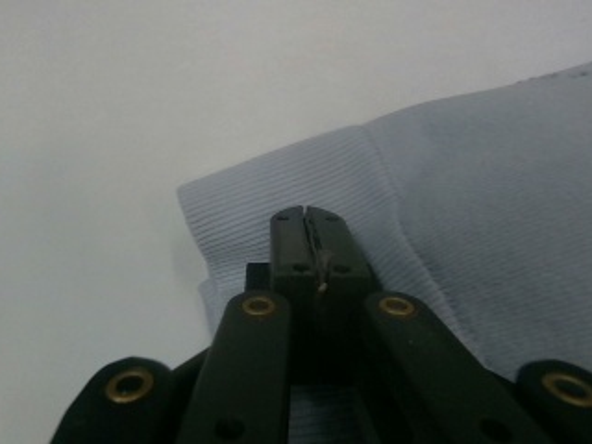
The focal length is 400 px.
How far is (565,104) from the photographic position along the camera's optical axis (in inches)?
4.86

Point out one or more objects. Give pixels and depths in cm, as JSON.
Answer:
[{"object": "ribbed cloth", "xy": [522, 185], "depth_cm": 10.6}]

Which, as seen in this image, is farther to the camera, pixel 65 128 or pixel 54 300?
pixel 65 128

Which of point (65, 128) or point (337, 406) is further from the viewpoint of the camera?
point (65, 128)

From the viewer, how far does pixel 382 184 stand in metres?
0.116

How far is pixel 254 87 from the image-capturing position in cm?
15.3

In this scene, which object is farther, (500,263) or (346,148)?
(346,148)

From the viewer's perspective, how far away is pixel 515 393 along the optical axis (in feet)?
0.203

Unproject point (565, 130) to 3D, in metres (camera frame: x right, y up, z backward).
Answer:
(0.074, 0.025, -0.116)

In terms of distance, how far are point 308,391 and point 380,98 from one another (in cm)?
10.7

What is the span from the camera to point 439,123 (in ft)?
0.417

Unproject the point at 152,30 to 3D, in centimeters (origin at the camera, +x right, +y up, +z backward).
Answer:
(-6.2, 8.3, -16.8)

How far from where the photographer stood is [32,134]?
0.486 ft

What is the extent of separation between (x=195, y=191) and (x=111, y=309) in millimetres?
49

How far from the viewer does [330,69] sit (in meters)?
0.155

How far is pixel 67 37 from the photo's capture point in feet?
0.553

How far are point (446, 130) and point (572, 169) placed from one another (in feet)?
0.111
